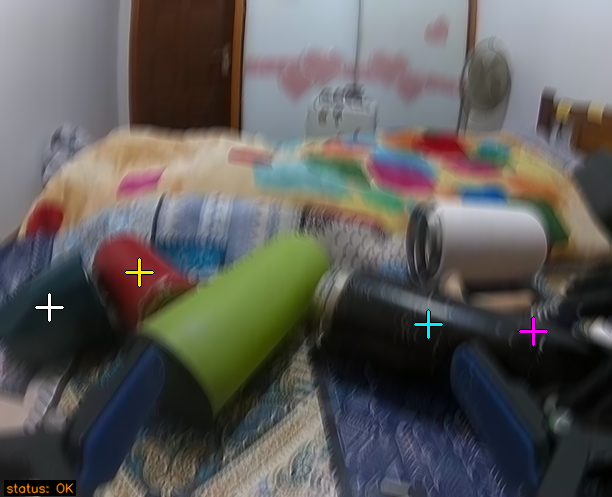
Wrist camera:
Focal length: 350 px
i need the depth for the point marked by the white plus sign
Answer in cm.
18.2 cm
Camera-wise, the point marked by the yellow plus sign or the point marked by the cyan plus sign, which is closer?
The point marked by the cyan plus sign
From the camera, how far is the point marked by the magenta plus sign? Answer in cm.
16.4 cm
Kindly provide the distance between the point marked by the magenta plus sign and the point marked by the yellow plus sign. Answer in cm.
25.7 cm
